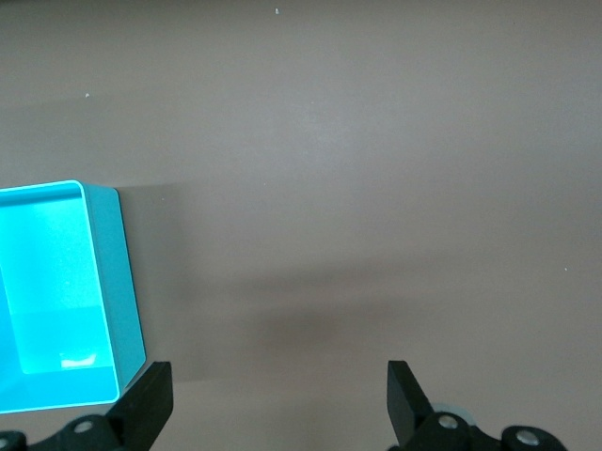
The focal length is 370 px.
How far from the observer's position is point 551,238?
0.572m

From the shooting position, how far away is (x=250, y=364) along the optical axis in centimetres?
61.8

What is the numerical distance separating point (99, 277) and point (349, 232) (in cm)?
37.0

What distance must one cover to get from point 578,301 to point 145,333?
71.6 cm

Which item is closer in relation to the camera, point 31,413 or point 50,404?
point 50,404

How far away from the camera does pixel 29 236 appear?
1.972ft

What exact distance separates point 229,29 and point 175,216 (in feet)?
0.993

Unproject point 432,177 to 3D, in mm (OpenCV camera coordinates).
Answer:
(200, -82, 568)

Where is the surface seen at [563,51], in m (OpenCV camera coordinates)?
(0.387, -0.266, 0.538)

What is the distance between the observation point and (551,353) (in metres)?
0.595

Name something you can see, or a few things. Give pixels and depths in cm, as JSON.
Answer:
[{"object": "turquoise bin", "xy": [105, 272], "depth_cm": 51.8}]

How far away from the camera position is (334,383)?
616 millimetres

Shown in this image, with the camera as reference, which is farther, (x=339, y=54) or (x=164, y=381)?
(x=339, y=54)

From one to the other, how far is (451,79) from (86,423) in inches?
23.66

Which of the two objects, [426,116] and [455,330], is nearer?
[426,116]

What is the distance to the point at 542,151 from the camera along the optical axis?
55.7cm

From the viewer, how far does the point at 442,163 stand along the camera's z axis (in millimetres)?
565

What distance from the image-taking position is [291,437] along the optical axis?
0.631 m
